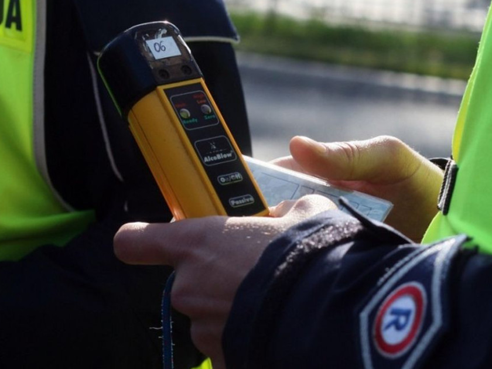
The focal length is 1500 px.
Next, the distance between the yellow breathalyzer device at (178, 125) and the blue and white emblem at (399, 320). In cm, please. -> Approx. 27.0 cm.
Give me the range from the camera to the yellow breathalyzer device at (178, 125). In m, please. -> Approx. 1.199 m.
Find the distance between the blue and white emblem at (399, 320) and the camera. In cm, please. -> Approx. 103.0 cm.
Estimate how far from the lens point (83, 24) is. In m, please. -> Approx. 1.509 m.
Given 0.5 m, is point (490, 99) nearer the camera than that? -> No.
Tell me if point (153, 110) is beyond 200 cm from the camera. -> No.
